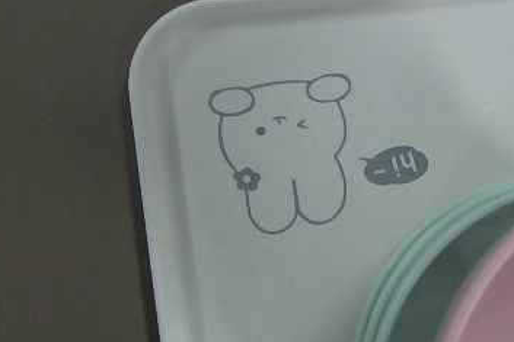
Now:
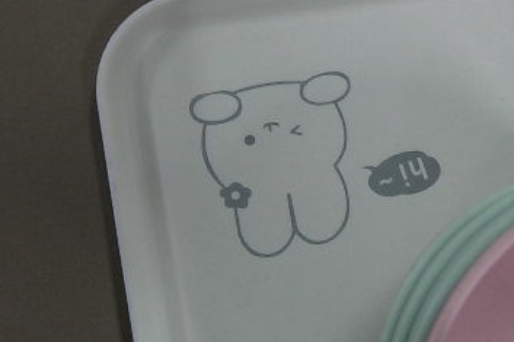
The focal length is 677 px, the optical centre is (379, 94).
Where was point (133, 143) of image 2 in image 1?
[158, 130]
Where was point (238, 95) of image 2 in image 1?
[251, 91]
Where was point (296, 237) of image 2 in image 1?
[298, 218]
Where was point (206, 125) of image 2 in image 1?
[222, 117]
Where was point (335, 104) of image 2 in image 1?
[337, 102]
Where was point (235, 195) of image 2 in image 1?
[246, 179]
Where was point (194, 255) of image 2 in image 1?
[209, 230]
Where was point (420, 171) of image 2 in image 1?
[410, 163]
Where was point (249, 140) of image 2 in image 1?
[260, 131]
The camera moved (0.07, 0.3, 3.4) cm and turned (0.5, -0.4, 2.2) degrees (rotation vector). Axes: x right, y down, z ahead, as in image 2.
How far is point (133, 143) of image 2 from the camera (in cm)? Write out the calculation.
Same point in image 1: (158, 130)
Lens distortion: small
Corrected for the turn = (158, 130) rotated by (-0.5, 0.4, -2.2) degrees = (165, 144)
Disparity in x = 165 - 133 = 32 px
Pixels from centre = 165 - 379 = -214 px
Depth = (focal length · move right - pixels from centre · move ahead) / disparity = (677 · 0.07 - (-214) · 3.4) / 32 = (47.39 - (-727.6)) / 32 = 774.99 / 32 = 24.2 cm
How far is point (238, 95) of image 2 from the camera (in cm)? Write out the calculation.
Same point in image 1: (251, 91)
Lens distortion: small
Corrected for the turn = (251, 91) rotated by (-0.5, 0.4, -2.2) degrees = (256, 102)
Disparity in x = 256 - 238 = 18 px
Pixels from centre = 256 - 379 = -123 px
Depth = (focal length · move right - pixels from centre · move ahead) / disparity = (677 · 0.07 - (-123) · 3.4) / 18 = (47.39 - (-418.2)) / 18 = 465.59 / 18 = 25.9 cm
